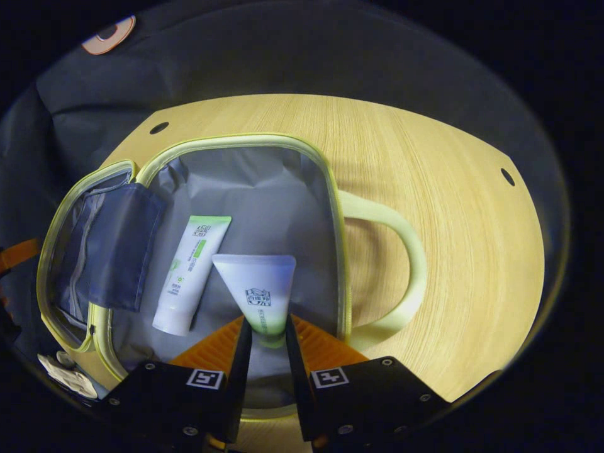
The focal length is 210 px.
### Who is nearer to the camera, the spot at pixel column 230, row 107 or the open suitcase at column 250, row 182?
I'd say the open suitcase at column 250, row 182.

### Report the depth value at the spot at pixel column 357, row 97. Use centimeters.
Roughly 34.2 cm.

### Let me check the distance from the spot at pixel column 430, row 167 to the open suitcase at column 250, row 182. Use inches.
~11.0 in

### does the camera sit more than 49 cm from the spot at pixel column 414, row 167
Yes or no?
no

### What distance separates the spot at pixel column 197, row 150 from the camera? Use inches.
Looks like 7.4 in.

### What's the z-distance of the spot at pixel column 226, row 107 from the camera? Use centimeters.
It's roughly 34.2 cm from the lens.

